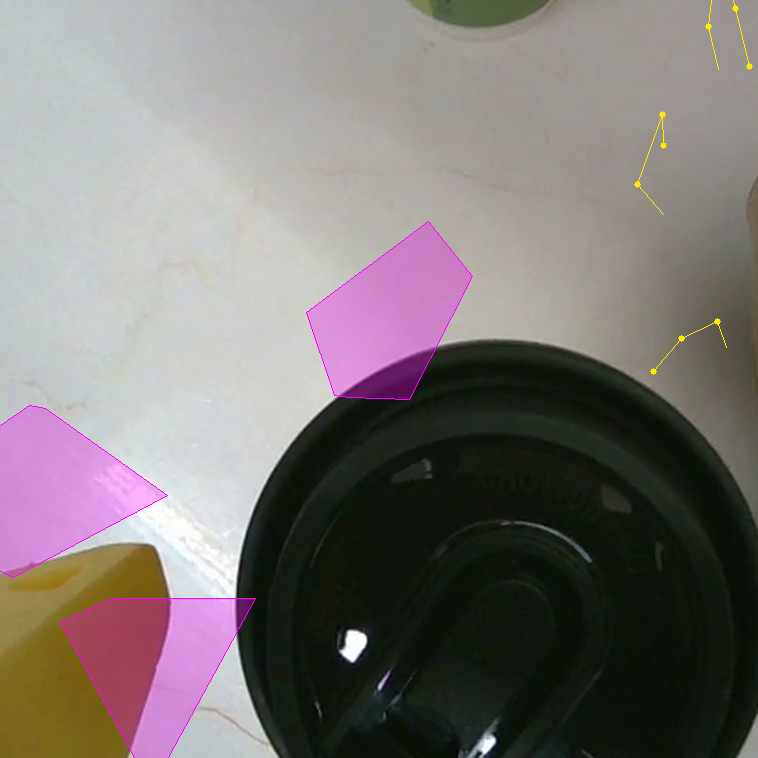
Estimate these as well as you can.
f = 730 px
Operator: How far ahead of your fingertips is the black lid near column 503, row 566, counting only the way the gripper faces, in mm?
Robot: Roughly 14mm
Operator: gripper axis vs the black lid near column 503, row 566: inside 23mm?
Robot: Yep
